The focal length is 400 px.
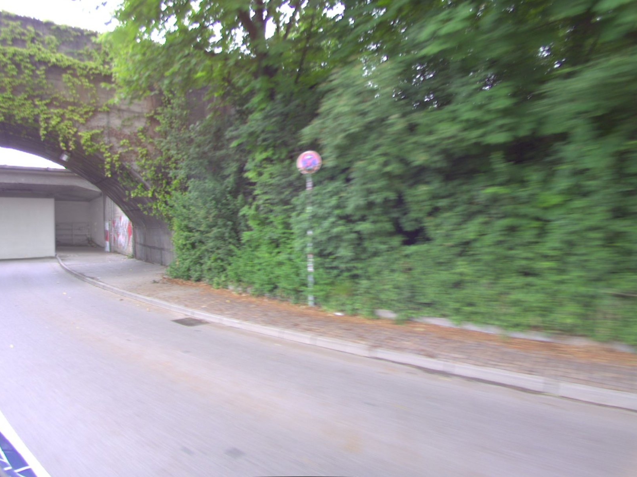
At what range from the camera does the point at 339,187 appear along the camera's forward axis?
719 centimetres

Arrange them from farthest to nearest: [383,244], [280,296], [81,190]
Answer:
[81,190] > [280,296] > [383,244]

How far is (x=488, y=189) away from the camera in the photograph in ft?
16.9

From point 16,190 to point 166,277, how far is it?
74.0 feet

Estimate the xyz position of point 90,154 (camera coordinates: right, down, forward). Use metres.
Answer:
(-7.75, -2.79, 13.26)

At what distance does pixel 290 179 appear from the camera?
8.12 metres

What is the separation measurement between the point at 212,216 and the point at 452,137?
701 cm

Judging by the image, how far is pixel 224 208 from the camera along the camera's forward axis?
34.9ft

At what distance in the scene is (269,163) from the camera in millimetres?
9669

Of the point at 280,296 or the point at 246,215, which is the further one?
the point at 246,215

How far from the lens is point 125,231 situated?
81.6 ft

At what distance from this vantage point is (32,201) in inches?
1383

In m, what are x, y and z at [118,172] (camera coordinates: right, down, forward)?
(-7.62, -2.44, 14.82)

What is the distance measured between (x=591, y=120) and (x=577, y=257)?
1748 mm

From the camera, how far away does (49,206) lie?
136 ft

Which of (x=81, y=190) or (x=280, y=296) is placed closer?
(x=280, y=296)

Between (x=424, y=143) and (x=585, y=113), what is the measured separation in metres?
1.93

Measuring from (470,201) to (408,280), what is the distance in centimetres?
147

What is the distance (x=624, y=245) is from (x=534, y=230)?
1.04 metres

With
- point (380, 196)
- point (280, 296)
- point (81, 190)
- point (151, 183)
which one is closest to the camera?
point (380, 196)

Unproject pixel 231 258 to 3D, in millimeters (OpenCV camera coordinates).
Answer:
(-2362, 525, 10672)

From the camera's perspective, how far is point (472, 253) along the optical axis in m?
6.26

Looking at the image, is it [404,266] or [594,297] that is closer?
[594,297]
